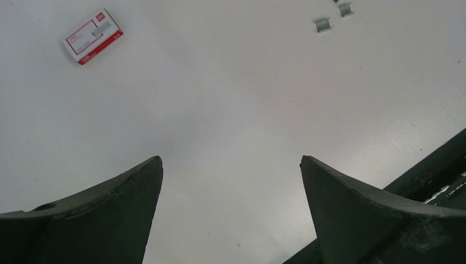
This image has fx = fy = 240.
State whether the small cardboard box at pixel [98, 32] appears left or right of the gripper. To center on the small cardboard box, the arm must translate left.
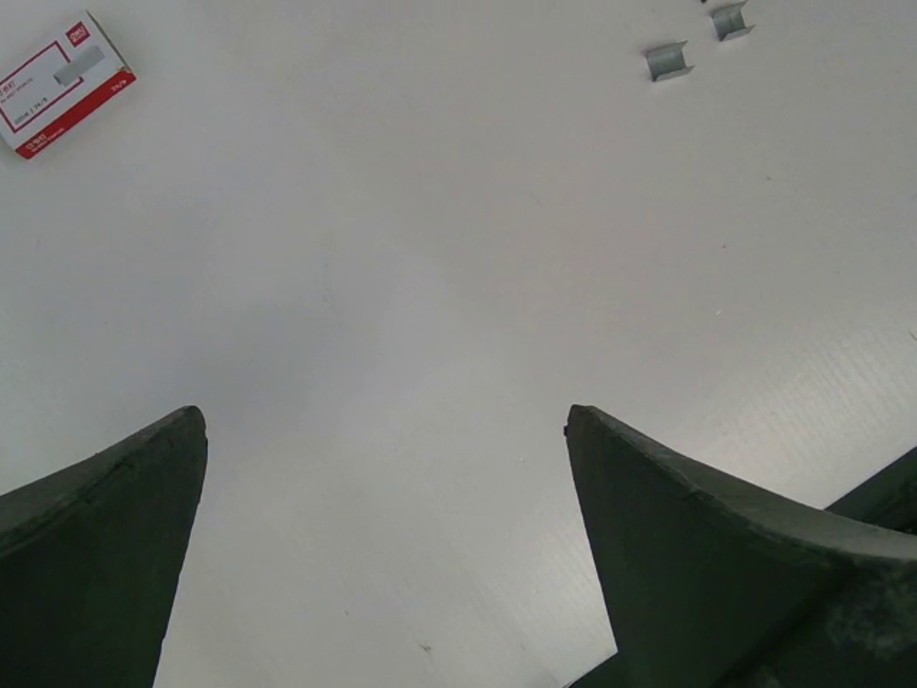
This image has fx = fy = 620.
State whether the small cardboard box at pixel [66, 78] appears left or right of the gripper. To center on the small cardboard box, the arm must translate left.
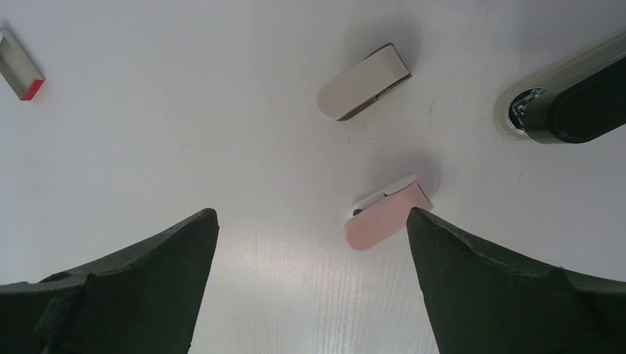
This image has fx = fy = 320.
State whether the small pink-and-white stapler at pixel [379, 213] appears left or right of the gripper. To center on the small pink-and-white stapler at pixel [379, 213], the arm must translate right.
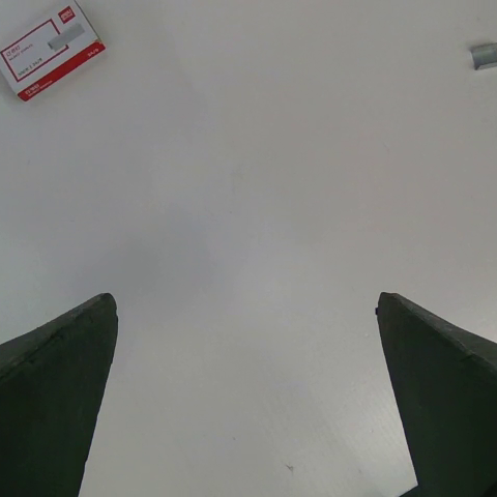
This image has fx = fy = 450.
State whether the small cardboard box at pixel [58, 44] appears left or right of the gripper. To center on the small cardboard box, the arm must translate left.
